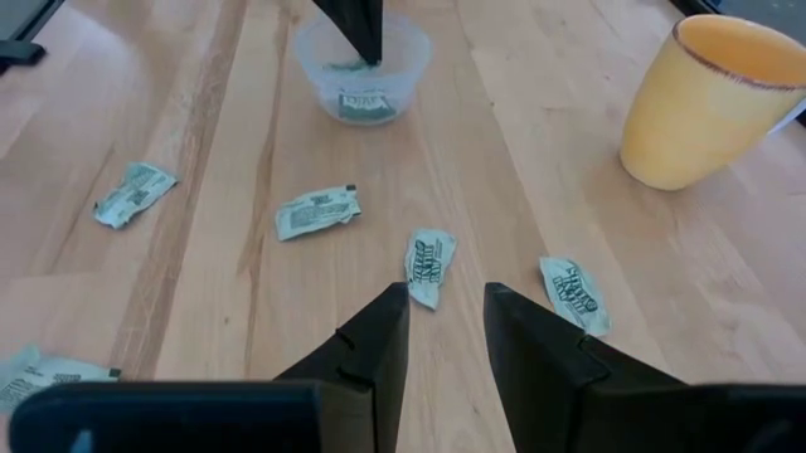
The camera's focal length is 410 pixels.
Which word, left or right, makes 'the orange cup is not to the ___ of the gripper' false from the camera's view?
right
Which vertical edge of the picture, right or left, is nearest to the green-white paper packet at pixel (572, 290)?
right
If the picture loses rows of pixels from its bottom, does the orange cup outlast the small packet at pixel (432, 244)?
yes
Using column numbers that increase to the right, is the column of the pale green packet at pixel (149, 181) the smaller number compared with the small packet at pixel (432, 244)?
yes
